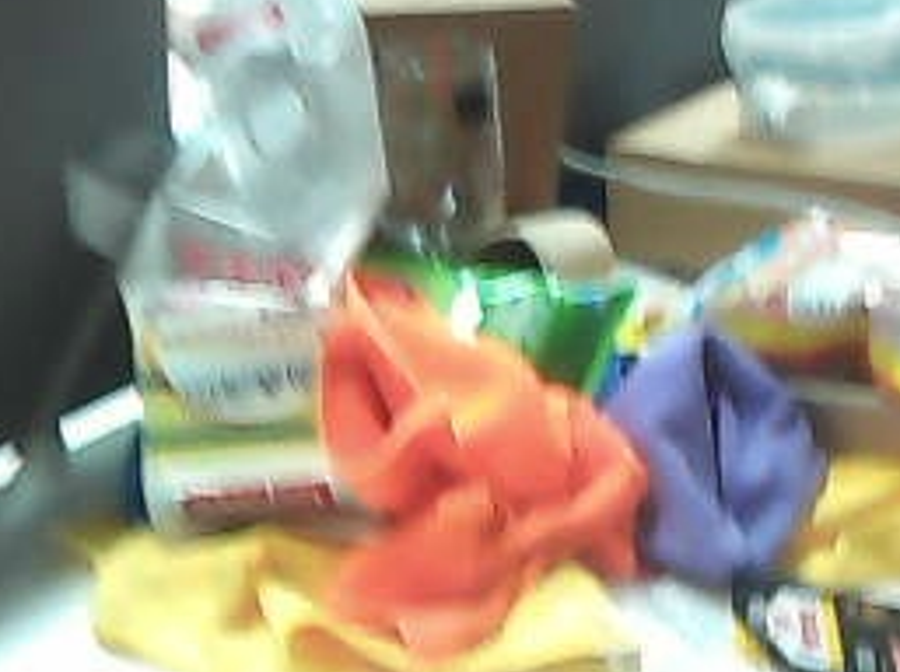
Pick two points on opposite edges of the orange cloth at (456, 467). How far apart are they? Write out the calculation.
True span ~ 15.0 cm
Edges: (338, 473), (639, 458)
Span in pixels = sqrt((639 - 338)**2 + (473 - 458)**2) = 301 px
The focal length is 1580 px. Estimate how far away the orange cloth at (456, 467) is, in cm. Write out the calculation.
Distance = focal length * true span / span in pixels = 1580 * 15.0 / 301 = 78.7 cm
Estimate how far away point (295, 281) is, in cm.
74.3
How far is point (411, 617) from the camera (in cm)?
71.6
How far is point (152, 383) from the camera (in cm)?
75.1
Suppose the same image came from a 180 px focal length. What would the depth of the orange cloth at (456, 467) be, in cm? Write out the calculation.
Distance = focal length * true span / span in pixels = 180 * 15.0 / 301 = 9.0 cm
